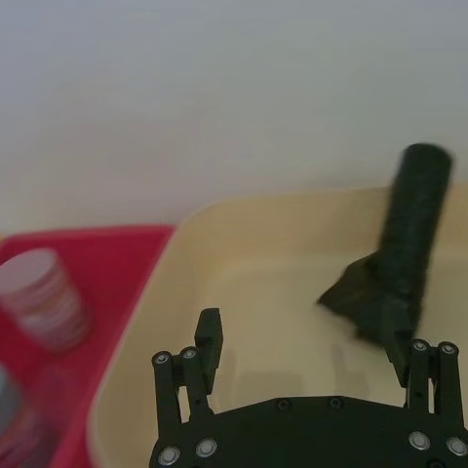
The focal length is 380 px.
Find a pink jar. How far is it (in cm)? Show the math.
Pixel: (32, 287)
Endpoints: (10, 259), (82, 340)
Size in pixels = √((82 − 10)² + (340 − 259)²) = 108 px
Actual size ≈ 9.0 cm
Depth = focal length × actual size ÷ size in pixels = 380 × 9.0 ÷ 108 = 31.7 cm
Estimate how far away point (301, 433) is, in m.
0.100
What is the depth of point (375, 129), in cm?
37.5
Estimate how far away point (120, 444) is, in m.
0.209
